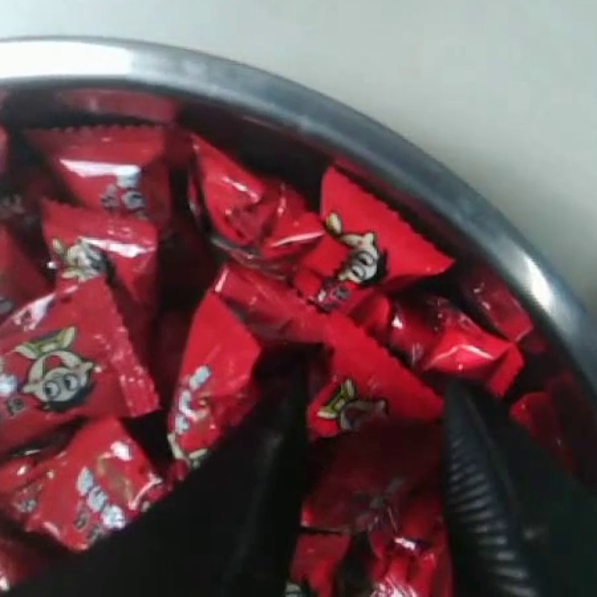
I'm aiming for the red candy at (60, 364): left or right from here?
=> left
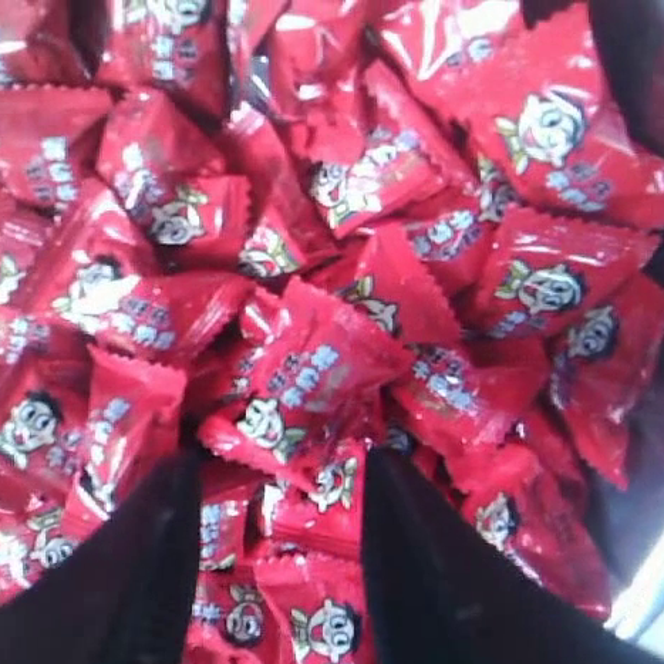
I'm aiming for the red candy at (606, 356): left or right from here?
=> right
